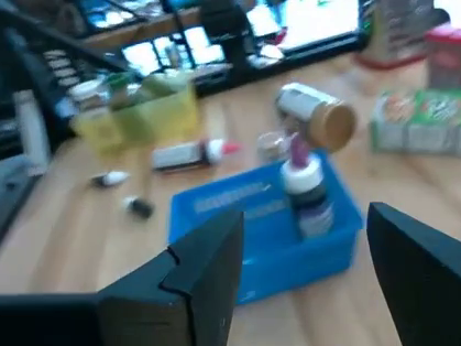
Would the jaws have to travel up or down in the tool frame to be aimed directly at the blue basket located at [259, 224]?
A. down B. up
A
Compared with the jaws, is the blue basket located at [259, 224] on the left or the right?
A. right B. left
B
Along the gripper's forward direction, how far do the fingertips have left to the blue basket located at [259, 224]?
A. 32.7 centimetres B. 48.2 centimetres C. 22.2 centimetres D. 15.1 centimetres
C
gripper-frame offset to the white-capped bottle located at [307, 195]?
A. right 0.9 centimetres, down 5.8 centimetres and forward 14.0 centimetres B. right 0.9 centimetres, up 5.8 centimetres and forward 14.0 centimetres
A
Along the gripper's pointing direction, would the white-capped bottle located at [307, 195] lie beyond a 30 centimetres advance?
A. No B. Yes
A
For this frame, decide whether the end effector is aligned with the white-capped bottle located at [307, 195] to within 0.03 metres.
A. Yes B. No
B
